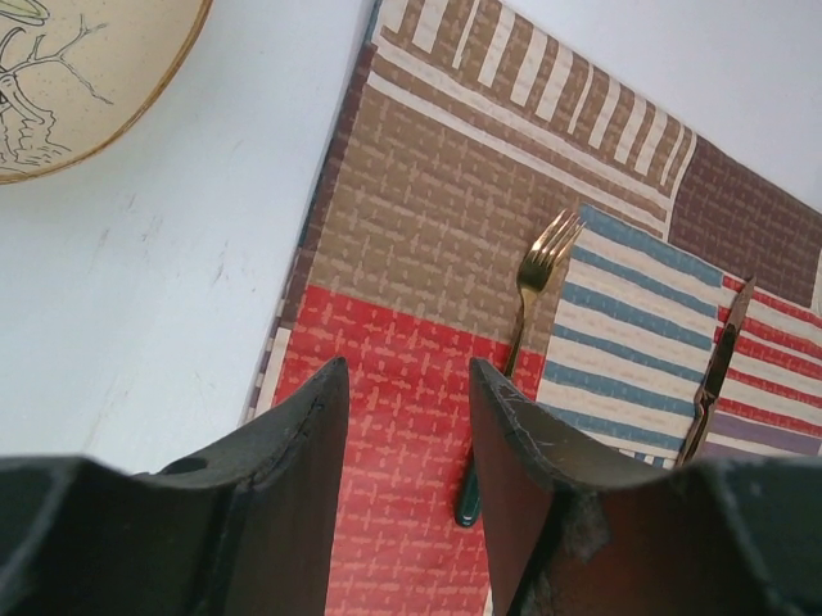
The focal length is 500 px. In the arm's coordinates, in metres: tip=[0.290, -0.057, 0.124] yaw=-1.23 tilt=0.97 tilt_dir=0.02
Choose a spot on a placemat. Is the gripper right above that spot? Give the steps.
Placemat: at (478, 128)
Going straight down, the gripper lands at: (316, 350)
Error right in the picture ~ 0.095 m
Error up in the picture ~ 0.127 m
Picture right, in the arm's axes = (cos(yaw), sin(yaw)) = (cos(-1.23), sin(-1.23)) = (0.334, -0.942)
Picture up, in the arm's axes = (-sin(yaw), cos(yaw)) = (0.942, 0.334)
Move = error right * picture right + error up * picture up = 0.095 * (0.334, -0.942) + 0.127 * (0.942, 0.334) = (0.151, -0.047) m
New position = tip + move = (0.290, -0.057) + (0.151, -0.047) = (0.441, -0.104) m
Length of the move = sqrt(0.151**2 + (-0.047)**2) = 0.158 m
Lined up (within 0.02 m)? 0.158 >= 0.02, so no
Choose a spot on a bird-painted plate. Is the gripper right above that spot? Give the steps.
Bird-painted plate: at (86, 64)
Going straight down, the gripper lands at: (316, 350)
Error right in the picture ~ -0.097 m
Error up in the picture ~ 0.118 m
Picture right, in the arm's axes = (cos(yaw), sin(yaw)) = (cos(-1.23), sin(-1.23)) = (0.334, -0.942)
Picture up, in the arm's axes = (-sin(yaw), cos(yaw)) = (0.942, 0.334)
Move = error right * picture right + error up * picture up = -0.097 * (0.334, -0.942) + 0.118 * (0.942, 0.334) = (0.079, 0.131) m
New position = tip + move = (0.290, -0.057) + (0.079, 0.131) = (0.369, 0.074) m
Length of the move = sqrt(0.079**2 + 0.131**2) = 0.153 m
Lined up (within 0.02 m)? 0.153 >= 0.02, so no
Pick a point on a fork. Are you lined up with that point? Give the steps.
Fork: at (552, 247)
Going straight down, the gripper lands at: (316, 350)
Error right in the picture ~ 0.144 m
Error up in the picture ~ 0.059 m
Picture right, in the arm's axes = (cos(yaw), sin(yaw)) = (cos(-1.23), sin(-1.23)) = (0.334, -0.942)
Picture up, in the arm's axes = (-sin(yaw), cos(yaw)) = (0.942, 0.334)
Move = error right * picture right + error up * picture up = 0.144 * (0.334, -0.942) + 0.059 * (0.942, 0.334) = (0.104, -0.116) m
New position = tip + move = (0.290, -0.057) + (0.104, -0.116) = (0.394, -0.173) m
Length of the move = sqrt(0.104**2 + (-0.116)**2) = 0.156 m
Lined up (within 0.02 m)? 0.156 >= 0.02, so no
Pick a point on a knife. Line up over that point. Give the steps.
Knife: at (707, 398)
Going straight down, the gripper lands at: (316, 350)
Error right in the picture ~ 0.296 m
Error up in the picture ~ -0.045 m
Picture right, in the arm's axes = (cos(yaw), sin(yaw)) = (cos(-1.23), sin(-1.23)) = (0.334, -0.942)
Picture up, in the arm's axes = (-sin(yaw), cos(yaw)) = (0.942, 0.334)
Move = error right * picture right + error up * picture up = 0.296 * (0.334, -0.942) + (-0.045) * (0.942, 0.334) = (0.056, -0.294) m
New position = tip + move = (0.290, -0.057) + (0.056, -0.294) = (0.346, -0.351) m
Length of the move = sqrt(0.056**2 + (-0.294)**2) = 0.299 m
Lined up already (within 0.02 m)? 0.299 >= 0.02, so no
